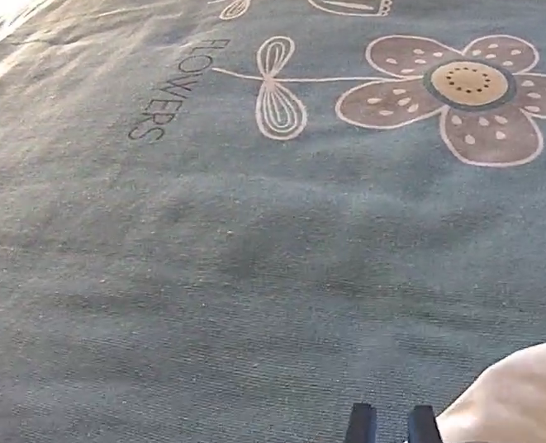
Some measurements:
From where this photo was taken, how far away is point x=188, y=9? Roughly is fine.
about 578 millimeters
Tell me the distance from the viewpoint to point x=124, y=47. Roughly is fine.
about 542 millimeters
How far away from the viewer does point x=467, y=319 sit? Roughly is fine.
about 262 millimeters
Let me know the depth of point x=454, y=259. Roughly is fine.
about 289 millimeters
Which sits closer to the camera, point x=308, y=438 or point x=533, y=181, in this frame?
point x=308, y=438
